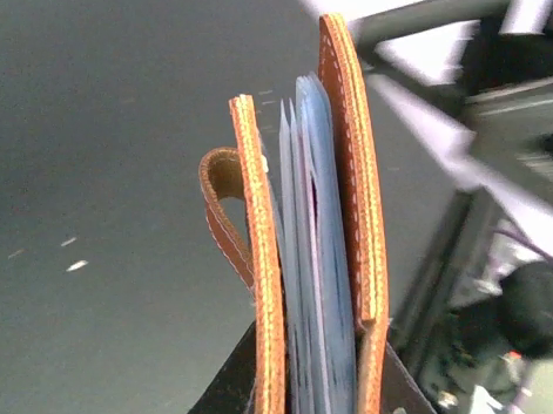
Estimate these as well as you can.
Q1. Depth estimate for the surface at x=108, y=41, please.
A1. Roughly 421mm.

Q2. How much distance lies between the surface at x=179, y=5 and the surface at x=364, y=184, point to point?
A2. Just about 499mm.

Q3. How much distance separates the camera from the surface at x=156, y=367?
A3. It's 319mm away.

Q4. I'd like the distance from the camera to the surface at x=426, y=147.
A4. The camera is 680mm from the surface at x=426, y=147.

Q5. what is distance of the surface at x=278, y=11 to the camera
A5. Depth: 613mm.

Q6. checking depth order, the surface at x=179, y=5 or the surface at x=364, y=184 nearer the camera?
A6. The surface at x=364, y=184, by the look of it.

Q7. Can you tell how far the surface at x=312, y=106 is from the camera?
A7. Depth: 74mm.

